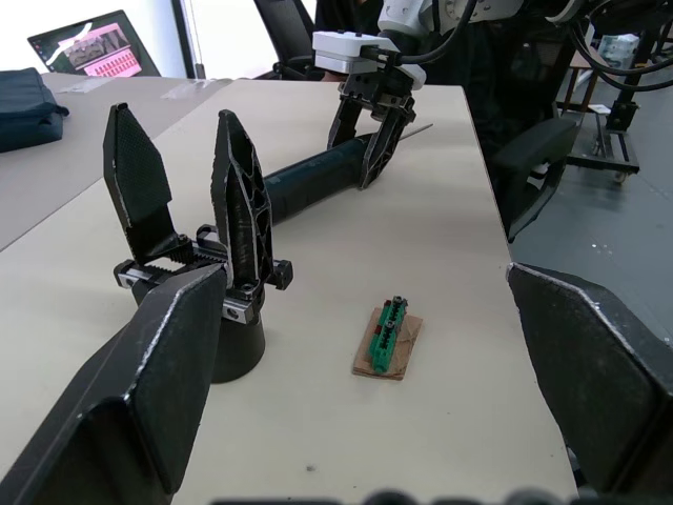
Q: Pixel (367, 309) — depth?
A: 27.0 centimetres
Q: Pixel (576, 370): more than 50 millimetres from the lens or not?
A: Yes
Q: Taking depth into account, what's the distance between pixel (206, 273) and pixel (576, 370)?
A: 7.5 centimetres
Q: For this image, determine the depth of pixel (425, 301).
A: 27.5 centimetres
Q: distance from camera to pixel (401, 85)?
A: 36.4 centimetres
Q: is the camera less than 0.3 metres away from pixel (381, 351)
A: Yes
